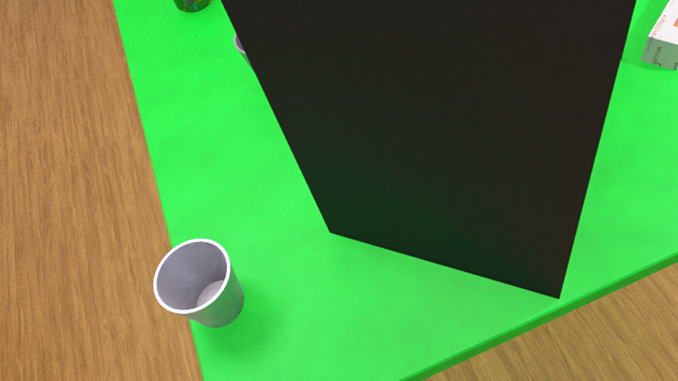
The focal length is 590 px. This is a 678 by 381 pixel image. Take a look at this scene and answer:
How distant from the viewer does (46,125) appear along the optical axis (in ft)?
6.918

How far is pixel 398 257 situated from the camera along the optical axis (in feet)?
2.121

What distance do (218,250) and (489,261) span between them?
0.911ft

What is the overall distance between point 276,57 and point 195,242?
0.263 meters

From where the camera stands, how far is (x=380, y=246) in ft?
2.148

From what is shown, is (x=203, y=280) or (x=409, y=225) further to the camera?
(x=203, y=280)

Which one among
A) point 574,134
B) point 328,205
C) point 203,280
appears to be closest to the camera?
point 574,134

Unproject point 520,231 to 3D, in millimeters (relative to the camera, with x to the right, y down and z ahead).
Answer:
(155, 35, 504)

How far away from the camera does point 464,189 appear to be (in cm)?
48.3

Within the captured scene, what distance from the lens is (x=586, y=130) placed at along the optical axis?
0.367 m

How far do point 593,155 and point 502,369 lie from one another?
105.7cm

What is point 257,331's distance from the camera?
63.4cm

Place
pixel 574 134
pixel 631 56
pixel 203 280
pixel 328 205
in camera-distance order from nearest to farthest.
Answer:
pixel 574 134
pixel 328 205
pixel 203 280
pixel 631 56

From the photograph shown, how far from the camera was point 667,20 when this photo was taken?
69.2 cm

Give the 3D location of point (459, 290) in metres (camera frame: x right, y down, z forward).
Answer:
(0.126, 0.104, 0.611)

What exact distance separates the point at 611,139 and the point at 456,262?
0.239 metres

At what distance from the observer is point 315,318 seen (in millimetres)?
628

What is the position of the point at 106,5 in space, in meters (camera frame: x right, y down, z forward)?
(-0.965, -0.767, 2.436)

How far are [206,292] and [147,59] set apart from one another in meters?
0.438

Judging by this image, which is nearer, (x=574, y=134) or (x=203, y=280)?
(x=574, y=134)

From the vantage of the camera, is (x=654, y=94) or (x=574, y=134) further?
(x=654, y=94)

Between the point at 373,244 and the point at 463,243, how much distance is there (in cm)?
12.3

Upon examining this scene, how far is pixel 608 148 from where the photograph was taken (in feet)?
2.179
